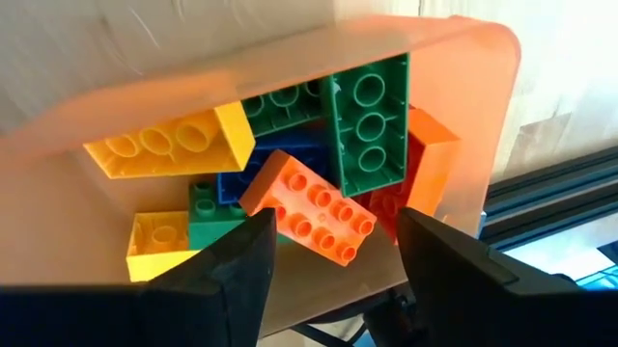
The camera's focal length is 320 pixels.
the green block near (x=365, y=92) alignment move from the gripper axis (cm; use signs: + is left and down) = [-1, -4]
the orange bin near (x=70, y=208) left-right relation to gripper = left
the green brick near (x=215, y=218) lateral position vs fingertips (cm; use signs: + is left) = 6
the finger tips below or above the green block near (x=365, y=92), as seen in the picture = below
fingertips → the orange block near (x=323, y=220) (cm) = 4
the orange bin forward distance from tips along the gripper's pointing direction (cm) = 5
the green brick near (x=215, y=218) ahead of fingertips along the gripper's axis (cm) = 4
